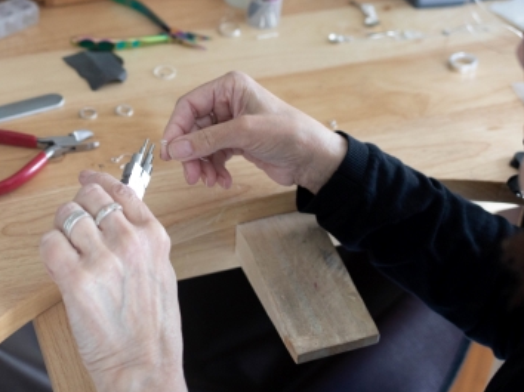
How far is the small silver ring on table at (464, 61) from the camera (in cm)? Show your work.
Edge pixels: (447, 63), (478, 63)
Real size ≈ 4.2 cm
Size in pixels = 478 - 447 = 31 px
Focal length ≈ 880 px
Distance = focal length * real size / size in pixels = 880 * 4.2 / 31 = 119.2 cm
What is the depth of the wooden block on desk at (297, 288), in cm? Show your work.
Edge pixels: (268, 217), (339, 353)
Real size ≈ 15.4 cm
Size in pixels = sqrt((339 - 268)^2 + (353 - 217)^2) = 153 px
Distance = focal length * real size / size in pixels = 880 * 15.4 / 153 = 88.6 cm
